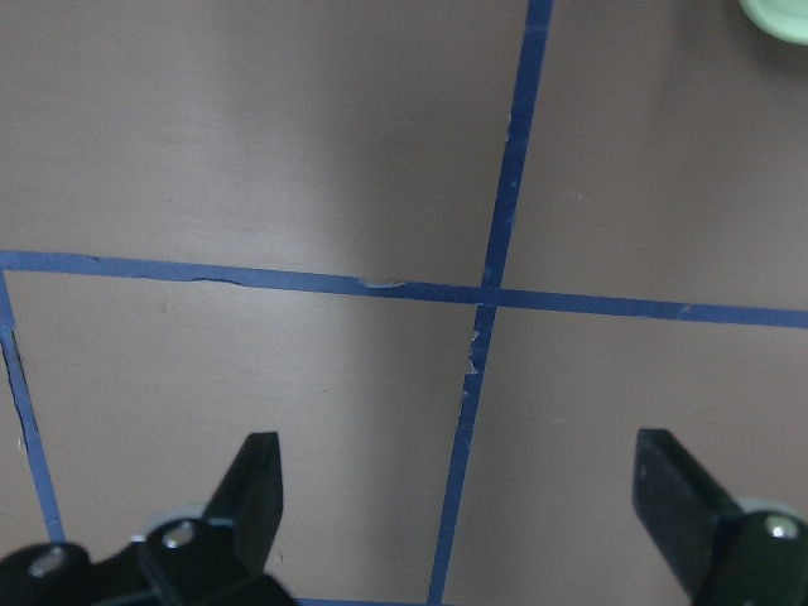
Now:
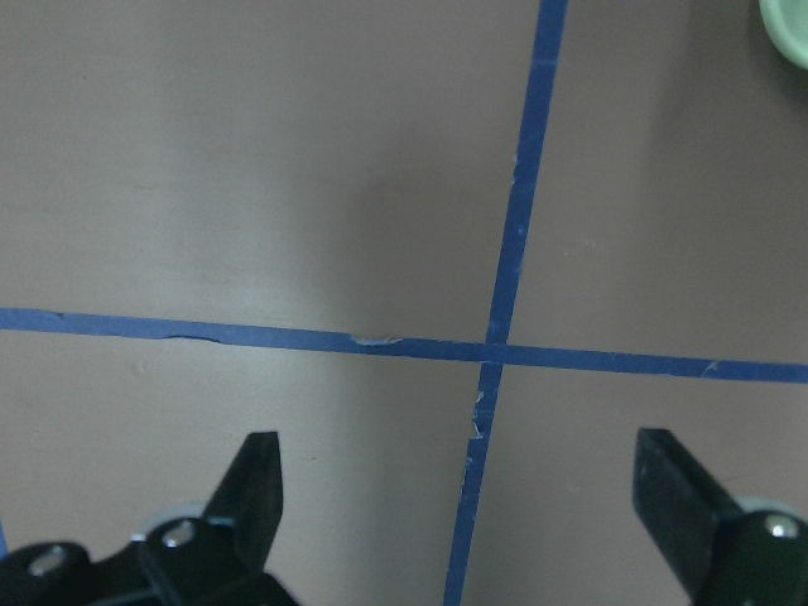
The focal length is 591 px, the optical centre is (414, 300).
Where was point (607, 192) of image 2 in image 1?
[593, 149]
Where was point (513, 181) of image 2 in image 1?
[507, 138]
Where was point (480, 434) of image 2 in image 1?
[475, 370]
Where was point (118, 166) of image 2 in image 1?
[149, 122]
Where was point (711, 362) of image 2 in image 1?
[685, 306]
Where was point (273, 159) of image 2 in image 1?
[290, 117]
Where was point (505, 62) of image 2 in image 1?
[501, 28]
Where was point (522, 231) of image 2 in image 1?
[515, 184]
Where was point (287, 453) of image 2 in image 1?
[300, 388]
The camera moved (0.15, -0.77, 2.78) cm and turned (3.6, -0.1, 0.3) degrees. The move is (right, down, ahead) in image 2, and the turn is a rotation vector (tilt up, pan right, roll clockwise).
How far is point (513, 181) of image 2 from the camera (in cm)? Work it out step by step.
Match in image 1: (507, 138)
Lens distortion: small
With the camera's turn undone = (507, 138) rotated by (-3.6, 0.1, -0.3) degrees = (506, 177)
Parallax in x = 506 - 513 = -7 px, too small to triangulate
Depth ~ 23.3 cm
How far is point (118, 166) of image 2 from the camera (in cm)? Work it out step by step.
Match in image 1: (149, 122)
Lens distortion: small
With the camera's turn undone = (149, 122) rotated by (-3.6, 0.1, -0.3) degrees = (154, 163)
Parallax in x = 154 - 118 = 36 px
Pixels from centre = 154 - 414 = -260 px
Depth = (focal length * move right - pixels from centre * move ahead) / parallax = (591 * 0.15 - (-260) * 2.78) / 36 = (88.65 - (-722.8)) / 36 = 811.45 / 36 = 22.5 cm
